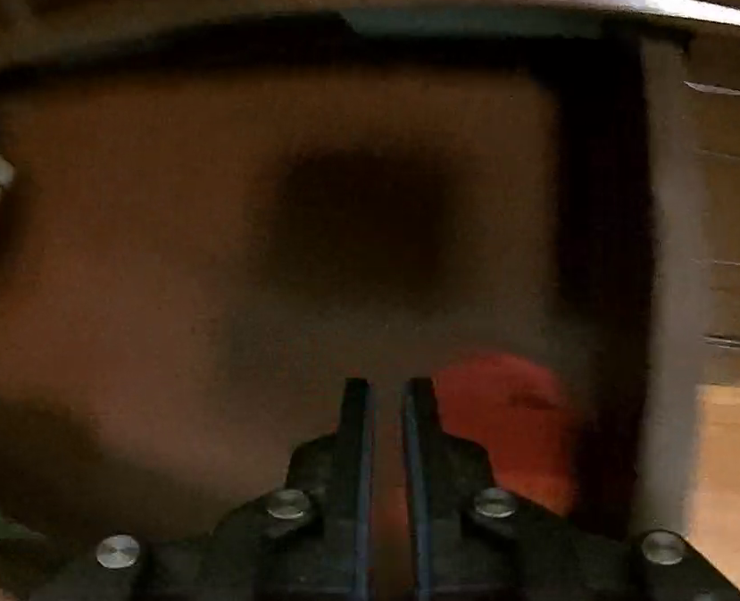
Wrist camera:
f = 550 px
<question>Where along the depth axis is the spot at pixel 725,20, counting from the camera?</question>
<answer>Maybe 4.0 in.</answer>
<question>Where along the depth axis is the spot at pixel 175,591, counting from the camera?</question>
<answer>Maybe 2.6 in.</answer>
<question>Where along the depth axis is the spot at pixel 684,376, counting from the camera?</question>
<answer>Maybe 4.1 in.</answer>
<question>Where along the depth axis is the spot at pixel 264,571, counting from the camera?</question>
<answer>Maybe 2.7 in.</answer>
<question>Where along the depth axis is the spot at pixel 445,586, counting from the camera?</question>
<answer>Maybe 2.6 in.</answer>
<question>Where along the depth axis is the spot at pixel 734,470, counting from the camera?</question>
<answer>Maybe 26.4 in.</answer>
